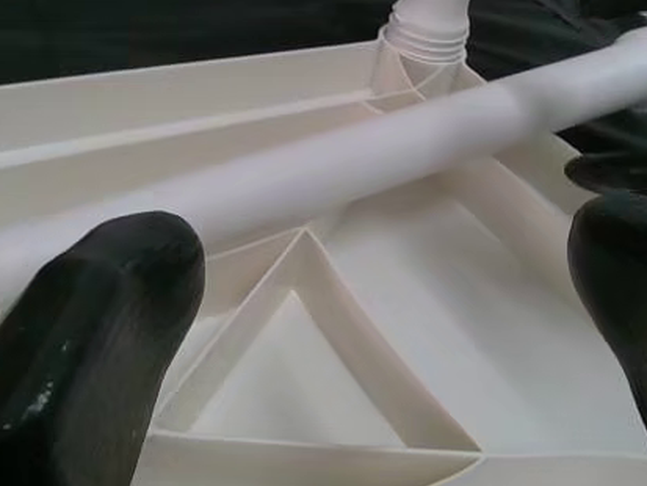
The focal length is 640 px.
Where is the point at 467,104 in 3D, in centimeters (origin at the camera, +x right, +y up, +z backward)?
(5.9, 5.7, -25.8)

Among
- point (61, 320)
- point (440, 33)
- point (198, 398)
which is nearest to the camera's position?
point (61, 320)

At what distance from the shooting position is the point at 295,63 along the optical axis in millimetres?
323

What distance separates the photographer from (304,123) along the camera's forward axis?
1.073 ft

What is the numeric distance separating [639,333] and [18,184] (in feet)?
0.787

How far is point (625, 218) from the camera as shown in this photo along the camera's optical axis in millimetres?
87

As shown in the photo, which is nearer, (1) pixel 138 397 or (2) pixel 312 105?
(1) pixel 138 397

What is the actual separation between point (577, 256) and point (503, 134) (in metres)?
0.175

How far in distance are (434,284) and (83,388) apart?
0.248 m

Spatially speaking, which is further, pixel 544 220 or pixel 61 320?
pixel 544 220

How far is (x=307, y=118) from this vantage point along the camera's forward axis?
1.075 ft

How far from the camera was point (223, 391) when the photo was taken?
240 millimetres

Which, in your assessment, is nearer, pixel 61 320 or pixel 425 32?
pixel 61 320

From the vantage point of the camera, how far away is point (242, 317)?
0.818ft

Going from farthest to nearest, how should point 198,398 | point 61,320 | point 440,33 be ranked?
point 440,33 → point 198,398 → point 61,320

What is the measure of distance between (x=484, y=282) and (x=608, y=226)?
8.68 inches

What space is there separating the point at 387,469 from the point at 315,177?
10.1 cm

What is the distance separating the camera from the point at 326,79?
1.108 ft

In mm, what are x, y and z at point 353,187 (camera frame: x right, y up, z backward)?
(12, 21, -243)

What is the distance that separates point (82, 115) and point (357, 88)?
148 mm

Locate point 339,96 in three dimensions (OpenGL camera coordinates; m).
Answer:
(0.009, 0.080, -0.344)

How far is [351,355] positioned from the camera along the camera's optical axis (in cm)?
25.6

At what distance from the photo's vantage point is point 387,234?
320 mm
